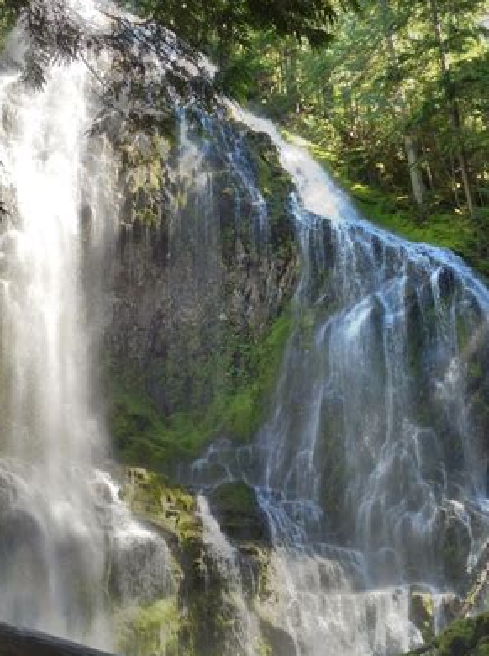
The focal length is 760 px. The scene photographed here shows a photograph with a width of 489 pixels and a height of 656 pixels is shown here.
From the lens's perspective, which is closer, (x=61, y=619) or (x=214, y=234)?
(x=61, y=619)

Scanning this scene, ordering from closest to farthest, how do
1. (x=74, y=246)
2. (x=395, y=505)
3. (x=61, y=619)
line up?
(x=61, y=619), (x=395, y=505), (x=74, y=246)

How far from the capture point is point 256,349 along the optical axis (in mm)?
20275

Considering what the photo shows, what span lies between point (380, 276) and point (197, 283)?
4.95 meters

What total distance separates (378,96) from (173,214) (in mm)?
7655

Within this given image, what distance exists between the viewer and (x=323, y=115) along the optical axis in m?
30.2

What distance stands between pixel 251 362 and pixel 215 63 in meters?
14.4

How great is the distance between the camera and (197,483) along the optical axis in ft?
55.4

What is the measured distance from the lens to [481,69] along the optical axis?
1914cm

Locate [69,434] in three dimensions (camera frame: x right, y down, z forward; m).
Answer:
(-4.01, 2.45, 17.12)

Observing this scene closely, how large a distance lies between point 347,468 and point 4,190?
10.3 meters

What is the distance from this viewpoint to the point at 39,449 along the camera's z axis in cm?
1634

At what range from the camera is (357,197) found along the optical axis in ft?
84.6

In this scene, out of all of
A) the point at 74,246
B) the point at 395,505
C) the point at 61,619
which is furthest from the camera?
the point at 74,246

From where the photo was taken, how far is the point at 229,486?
15.9 m

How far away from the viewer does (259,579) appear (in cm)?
1371

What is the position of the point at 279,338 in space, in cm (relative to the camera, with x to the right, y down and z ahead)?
(92, 29, 2019)

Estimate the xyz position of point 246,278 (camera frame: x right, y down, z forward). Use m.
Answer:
(0.03, -1.38, 21.21)

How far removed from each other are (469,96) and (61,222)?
36.1 feet

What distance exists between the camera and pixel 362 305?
19.5 meters

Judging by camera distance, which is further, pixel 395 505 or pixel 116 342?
pixel 116 342

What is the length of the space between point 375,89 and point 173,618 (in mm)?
16868
